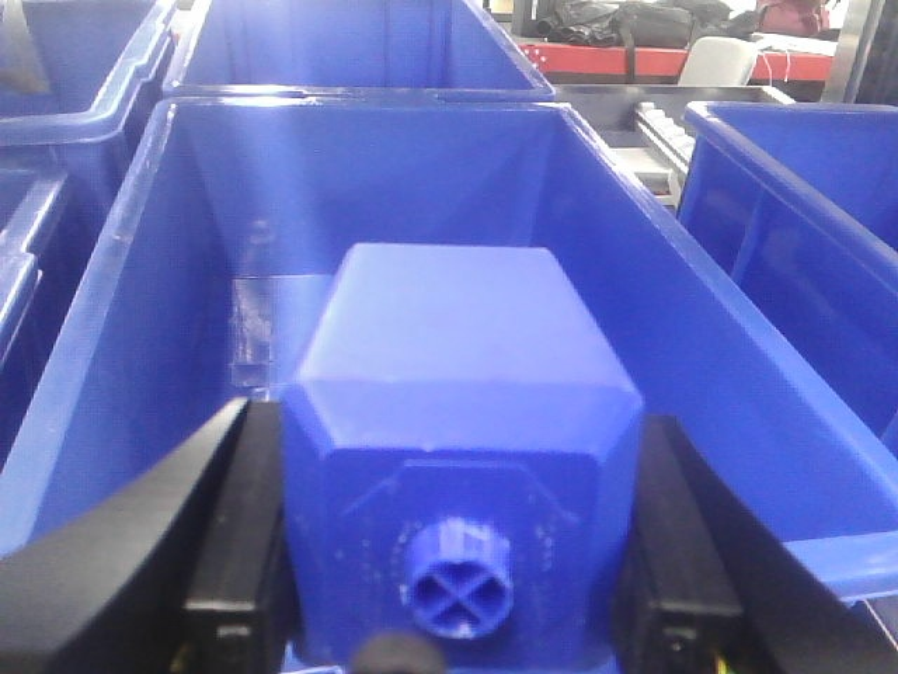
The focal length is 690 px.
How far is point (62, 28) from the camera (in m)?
0.708
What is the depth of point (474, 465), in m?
0.073
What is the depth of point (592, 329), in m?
0.098
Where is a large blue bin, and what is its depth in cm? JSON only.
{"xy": [444, 49], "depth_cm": 98.5}
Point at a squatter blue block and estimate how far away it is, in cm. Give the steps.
Position in the image: (466, 407)
Edge pixels: (285, 450), (634, 461)
Apparent size = √((634 - 285)² + (461 - 450)²) = 349 px
Physical size ≈ 4.0 cm
Depth = focal length · physical size / apparent size = 690 · 4.0 / 349 = 7.9 cm
